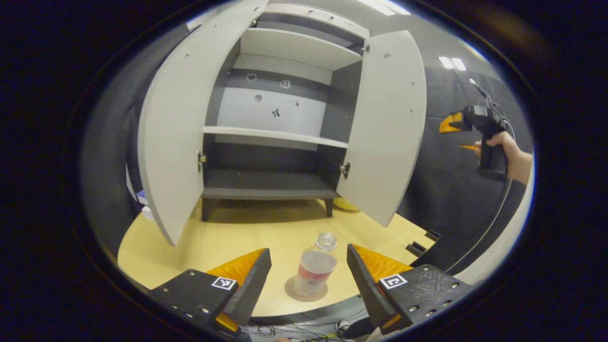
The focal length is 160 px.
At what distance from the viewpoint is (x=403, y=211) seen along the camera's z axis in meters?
1.06

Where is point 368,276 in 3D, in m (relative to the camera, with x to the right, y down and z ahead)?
(0.045, 0.082, 0.075)

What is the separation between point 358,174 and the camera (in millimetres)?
461

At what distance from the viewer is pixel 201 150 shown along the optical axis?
34.0 cm

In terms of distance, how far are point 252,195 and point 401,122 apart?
48.7cm

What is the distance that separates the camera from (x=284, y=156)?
2.327ft

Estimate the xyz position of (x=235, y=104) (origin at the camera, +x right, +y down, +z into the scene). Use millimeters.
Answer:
(-306, -349, 562)

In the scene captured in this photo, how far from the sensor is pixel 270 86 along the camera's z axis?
577mm

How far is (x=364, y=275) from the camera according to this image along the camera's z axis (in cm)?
7.8

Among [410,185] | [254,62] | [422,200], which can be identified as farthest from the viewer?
[410,185]

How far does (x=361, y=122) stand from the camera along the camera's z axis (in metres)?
0.46

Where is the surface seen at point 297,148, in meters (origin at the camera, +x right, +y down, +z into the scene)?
(-0.033, -0.132, 0.714)

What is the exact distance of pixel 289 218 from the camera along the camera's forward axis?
0.54 m

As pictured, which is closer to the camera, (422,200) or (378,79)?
(378,79)

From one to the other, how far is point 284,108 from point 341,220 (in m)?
0.62

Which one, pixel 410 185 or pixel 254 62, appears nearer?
pixel 254 62

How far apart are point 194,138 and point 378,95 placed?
20.93 inches

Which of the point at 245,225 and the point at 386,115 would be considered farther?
the point at 245,225

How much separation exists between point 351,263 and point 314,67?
2.807 feet

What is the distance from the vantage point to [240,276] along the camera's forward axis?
0.08m

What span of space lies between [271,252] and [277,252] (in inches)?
0.62

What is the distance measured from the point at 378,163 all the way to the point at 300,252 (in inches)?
14.20

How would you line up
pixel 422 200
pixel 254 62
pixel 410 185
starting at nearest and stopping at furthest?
pixel 254 62 → pixel 422 200 → pixel 410 185
